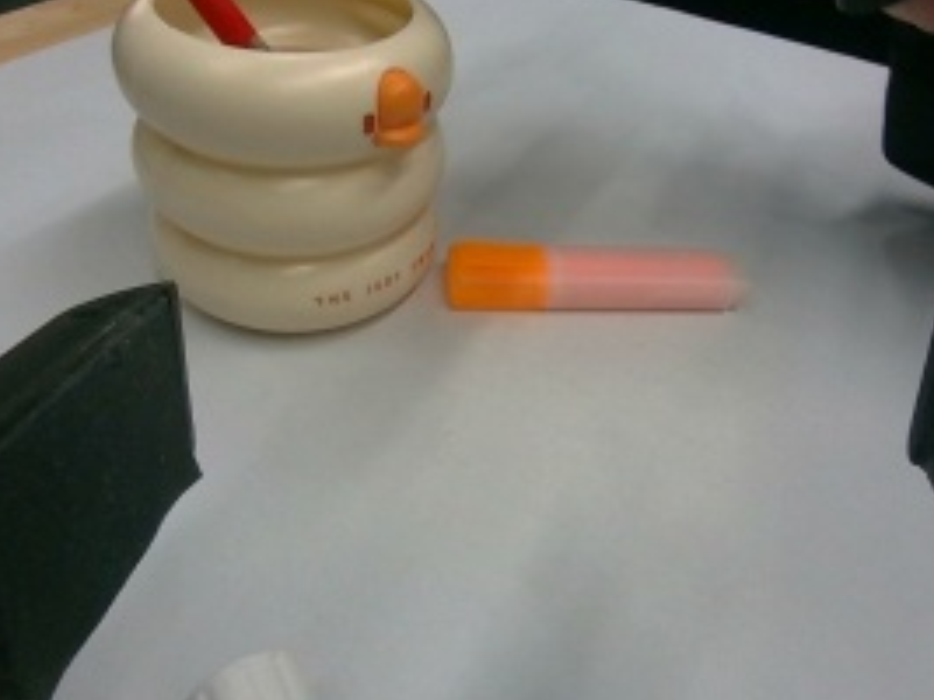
> Pulling the cream ringed pen holder at (285, 145) toward the side edge of the photo it's farthest from: left or right?
Right
> Sliding the camera sideways to get the cream ringed pen holder at (285, 145) out of the shot quickest, which way should it move, right or left?
Right
